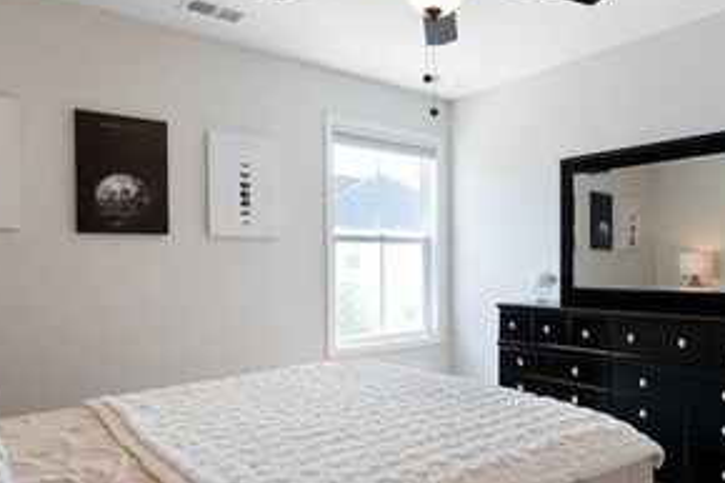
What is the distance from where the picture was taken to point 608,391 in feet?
9.22

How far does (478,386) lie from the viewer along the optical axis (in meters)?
2.01

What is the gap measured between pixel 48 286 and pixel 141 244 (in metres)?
0.45

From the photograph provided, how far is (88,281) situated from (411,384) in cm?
189

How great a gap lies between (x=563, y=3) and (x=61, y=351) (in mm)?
3028

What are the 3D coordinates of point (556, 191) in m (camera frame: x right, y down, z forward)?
(1.34, -0.34, 3.65)

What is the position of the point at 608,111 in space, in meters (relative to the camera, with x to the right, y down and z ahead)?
(1.56, -0.81, 3.31)

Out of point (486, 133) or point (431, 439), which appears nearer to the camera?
point (431, 439)

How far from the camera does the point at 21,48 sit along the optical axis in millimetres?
3120

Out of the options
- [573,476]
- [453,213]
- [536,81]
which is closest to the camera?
[573,476]

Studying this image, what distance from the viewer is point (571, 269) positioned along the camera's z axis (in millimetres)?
3495

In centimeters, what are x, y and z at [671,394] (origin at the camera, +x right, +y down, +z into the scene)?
(153, 75, 251)

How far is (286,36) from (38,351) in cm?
206

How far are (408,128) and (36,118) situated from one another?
2.24m

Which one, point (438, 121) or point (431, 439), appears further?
point (438, 121)

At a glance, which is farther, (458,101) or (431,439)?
(458,101)

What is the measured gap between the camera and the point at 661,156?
2.97 meters

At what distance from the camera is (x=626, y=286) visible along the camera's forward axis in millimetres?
3148

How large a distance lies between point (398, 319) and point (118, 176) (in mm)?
2061

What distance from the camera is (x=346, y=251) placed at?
409 cm

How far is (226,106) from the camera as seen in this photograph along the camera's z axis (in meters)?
3.61

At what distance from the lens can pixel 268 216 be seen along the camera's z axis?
3.71 metres

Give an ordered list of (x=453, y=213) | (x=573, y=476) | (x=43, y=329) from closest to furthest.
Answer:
(x=573, y=476) < (x=43, y=329) < (x=453, y=213)
